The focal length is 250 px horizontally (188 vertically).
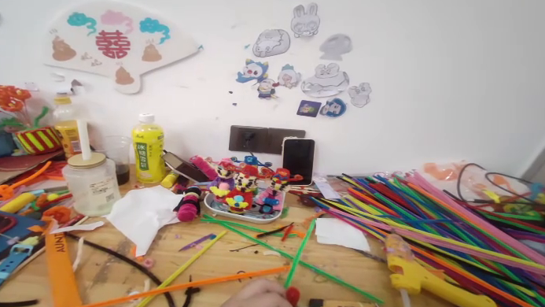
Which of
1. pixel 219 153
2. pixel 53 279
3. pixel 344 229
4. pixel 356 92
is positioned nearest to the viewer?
pixel 53 279

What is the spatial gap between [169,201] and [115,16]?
47.6 cm

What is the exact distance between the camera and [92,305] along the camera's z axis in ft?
0.927

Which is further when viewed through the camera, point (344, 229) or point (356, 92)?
point (356, 92)

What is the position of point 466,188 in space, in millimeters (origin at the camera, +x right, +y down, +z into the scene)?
(401, 94, 602)

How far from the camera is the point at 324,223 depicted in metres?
0.475

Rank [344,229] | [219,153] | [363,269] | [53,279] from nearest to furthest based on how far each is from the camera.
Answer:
[53,279] < [363,269] < [344,229] < [219,153]

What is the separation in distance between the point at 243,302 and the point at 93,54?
23.28 inches

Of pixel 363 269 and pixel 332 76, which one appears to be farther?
pixel 332 76

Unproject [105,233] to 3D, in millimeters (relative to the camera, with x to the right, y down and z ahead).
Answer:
(-266, 169, 381)

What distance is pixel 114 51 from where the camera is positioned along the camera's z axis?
1.456 feet

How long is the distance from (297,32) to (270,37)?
50 mm

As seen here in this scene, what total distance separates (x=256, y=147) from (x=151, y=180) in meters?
0.257

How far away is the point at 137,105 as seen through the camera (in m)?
0.516

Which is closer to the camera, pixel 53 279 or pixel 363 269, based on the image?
pixel 53 279

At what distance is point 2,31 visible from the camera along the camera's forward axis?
1.334ft

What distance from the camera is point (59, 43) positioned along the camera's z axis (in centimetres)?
42.7

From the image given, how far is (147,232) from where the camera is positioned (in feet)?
1.237

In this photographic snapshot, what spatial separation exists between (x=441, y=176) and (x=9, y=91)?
98.2 centimetres

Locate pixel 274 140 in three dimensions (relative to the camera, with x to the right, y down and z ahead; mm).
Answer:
(2, -41, 577)

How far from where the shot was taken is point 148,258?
35.2 centimetres

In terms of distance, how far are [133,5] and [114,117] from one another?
0.989ft

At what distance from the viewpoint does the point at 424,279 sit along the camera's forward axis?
1.226ft
